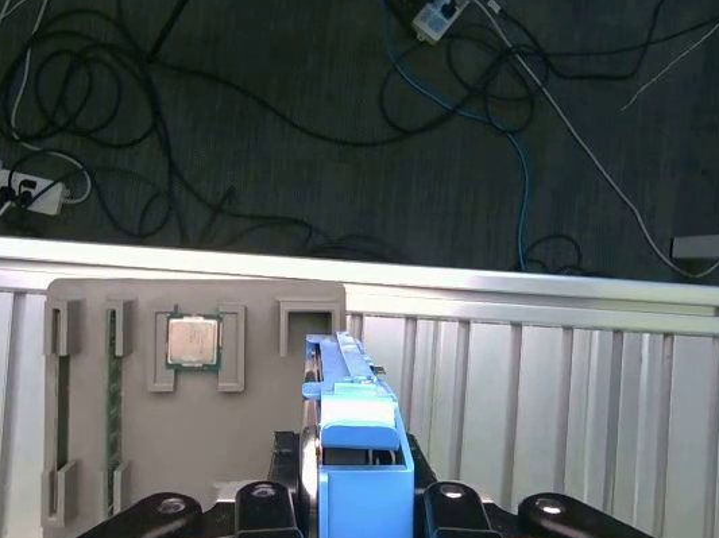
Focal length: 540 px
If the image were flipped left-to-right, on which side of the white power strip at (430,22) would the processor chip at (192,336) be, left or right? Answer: right
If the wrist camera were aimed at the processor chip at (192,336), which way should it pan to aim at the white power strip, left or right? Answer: right
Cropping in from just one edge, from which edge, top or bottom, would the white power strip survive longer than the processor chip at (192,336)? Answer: bottom
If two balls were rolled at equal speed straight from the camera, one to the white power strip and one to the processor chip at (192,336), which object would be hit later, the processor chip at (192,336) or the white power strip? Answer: the white power strip
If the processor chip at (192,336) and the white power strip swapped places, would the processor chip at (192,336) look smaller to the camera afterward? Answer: yes
